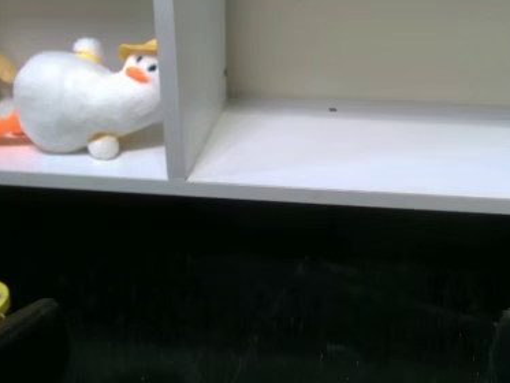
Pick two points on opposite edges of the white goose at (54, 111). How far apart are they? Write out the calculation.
Physical span: about 7.1 cm
Opposite edges: (54, 151), (56, 53)
Span in pixels = sqrt((56 - 54)^2 + (151 - 53)^2) = 98 px
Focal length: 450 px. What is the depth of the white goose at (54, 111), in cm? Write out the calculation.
Distance = focal length * physical span / span in pixels = 450 * 7.1 / 98 = 32.6 cm
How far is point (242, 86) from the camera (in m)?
0.457
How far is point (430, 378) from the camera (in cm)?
27.7
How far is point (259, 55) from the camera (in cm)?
44.2
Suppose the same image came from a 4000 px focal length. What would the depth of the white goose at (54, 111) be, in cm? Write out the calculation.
Distance = focal length * physical span / span in pixels = 4000 * 7.1 / 98 = 289.8 cm
